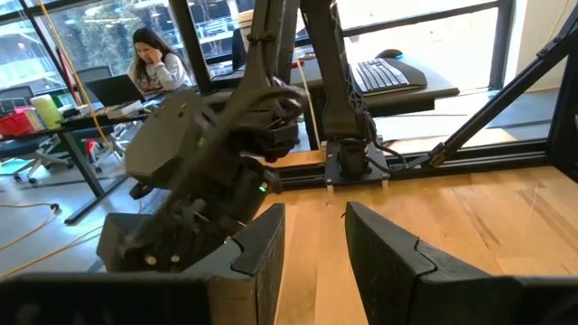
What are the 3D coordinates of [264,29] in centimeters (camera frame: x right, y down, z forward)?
(-3.0, -14.6, 31.4)

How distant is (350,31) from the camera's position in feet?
8.42

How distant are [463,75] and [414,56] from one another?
2060mm

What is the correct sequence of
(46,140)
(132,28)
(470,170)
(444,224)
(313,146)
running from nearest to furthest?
(444,224) < (470,170) < (313,146) < (132,28) < (46,140)

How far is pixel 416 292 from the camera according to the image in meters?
0.07

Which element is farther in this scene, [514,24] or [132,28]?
[132,28]

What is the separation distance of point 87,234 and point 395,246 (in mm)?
2473

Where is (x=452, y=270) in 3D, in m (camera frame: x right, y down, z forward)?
(0.034, 0.022, 0.061)

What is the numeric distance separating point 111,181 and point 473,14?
139.44 inches

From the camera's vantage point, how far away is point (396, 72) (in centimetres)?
90.2

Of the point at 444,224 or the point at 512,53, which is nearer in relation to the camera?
the point at 444,224

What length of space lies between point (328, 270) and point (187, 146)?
0.28 m

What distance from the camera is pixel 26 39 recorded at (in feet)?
9.36

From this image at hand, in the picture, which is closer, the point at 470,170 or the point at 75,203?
the point at 470,170

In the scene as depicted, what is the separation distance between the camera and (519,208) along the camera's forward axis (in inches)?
17.49

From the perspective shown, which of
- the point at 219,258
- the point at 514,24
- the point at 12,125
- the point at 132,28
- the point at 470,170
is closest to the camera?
the point at 219,258

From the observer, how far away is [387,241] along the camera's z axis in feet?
0.27

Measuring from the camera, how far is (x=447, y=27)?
2.54 meters

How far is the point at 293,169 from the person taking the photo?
65.0cm

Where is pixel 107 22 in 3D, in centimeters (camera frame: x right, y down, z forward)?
(-171.3, -133.0, 269.7)

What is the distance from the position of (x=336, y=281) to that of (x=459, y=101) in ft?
9.06

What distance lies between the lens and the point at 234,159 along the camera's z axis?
242 millimetres

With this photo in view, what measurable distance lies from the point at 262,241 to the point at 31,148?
155.54 inches
